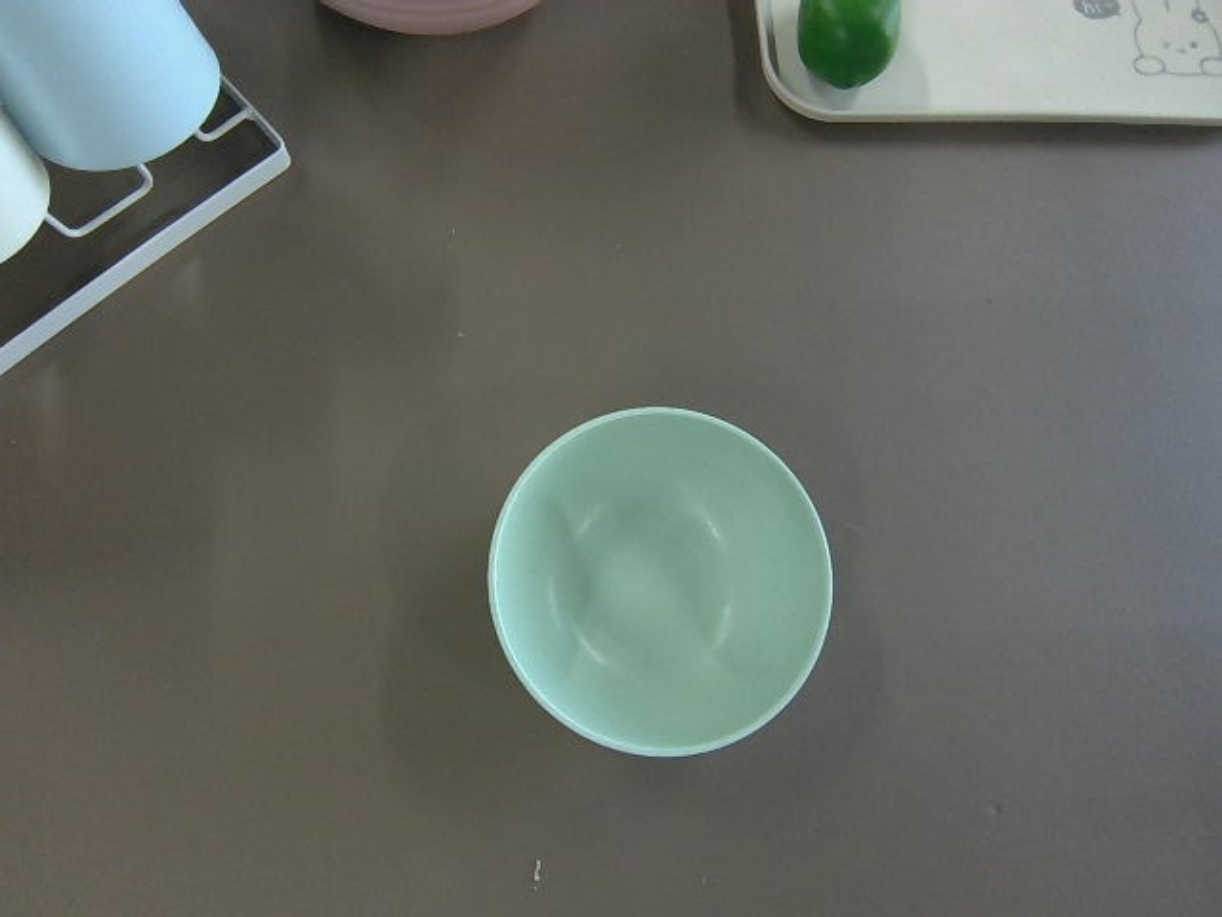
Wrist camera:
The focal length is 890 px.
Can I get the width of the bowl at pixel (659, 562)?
5.3 in
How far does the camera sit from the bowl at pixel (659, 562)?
15.6 in
